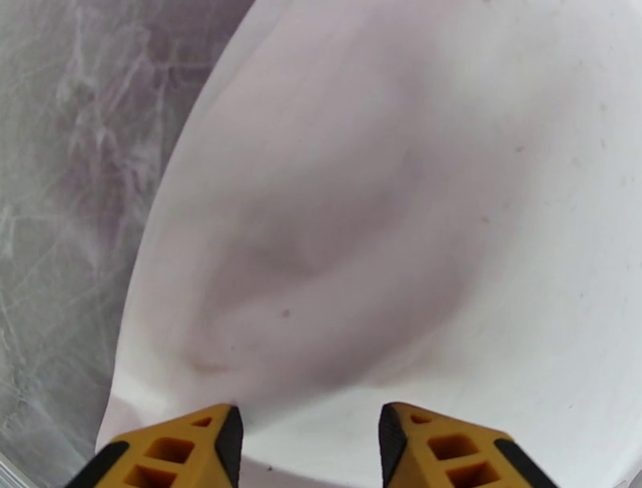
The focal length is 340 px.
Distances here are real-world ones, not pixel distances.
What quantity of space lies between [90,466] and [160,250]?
63mm

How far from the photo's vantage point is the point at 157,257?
3.51 inches

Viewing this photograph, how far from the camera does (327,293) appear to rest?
94 millimetres

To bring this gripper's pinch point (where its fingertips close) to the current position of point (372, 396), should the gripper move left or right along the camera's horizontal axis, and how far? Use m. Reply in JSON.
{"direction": "right", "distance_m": 0.018}

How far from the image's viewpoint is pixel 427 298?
96 millimetres

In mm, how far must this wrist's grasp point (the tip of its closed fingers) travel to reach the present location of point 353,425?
24

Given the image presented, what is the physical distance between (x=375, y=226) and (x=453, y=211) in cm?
2.4

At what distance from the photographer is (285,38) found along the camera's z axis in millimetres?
77

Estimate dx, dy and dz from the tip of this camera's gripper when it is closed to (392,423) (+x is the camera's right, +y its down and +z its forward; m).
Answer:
(0.019, -0.003, -0.012)

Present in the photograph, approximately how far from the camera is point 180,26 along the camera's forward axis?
7.4 cm

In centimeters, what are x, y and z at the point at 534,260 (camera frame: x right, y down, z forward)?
(7.6, 0.3, 9.5)

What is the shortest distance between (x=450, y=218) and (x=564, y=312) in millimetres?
70

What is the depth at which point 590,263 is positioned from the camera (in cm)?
9.8

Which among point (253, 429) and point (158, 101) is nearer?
point (158, 101)

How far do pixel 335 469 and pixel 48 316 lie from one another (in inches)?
4.92

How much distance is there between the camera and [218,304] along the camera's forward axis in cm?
9.3

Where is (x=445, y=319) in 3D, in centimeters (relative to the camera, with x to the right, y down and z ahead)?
(4.2, 2.1, 9.8)

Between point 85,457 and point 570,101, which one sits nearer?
point 570,101

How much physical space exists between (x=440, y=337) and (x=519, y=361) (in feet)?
0.137

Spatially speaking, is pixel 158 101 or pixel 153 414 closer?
pixel 158 101

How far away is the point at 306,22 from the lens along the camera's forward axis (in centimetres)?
7.6

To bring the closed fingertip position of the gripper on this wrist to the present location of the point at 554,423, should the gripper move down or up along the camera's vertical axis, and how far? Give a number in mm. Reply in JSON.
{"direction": "down", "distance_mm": 40}

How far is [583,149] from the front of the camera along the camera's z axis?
0.285ft

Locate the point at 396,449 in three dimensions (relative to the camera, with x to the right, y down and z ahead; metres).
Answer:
(0.022, 0.050, 0.072)

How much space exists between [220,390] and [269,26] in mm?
111
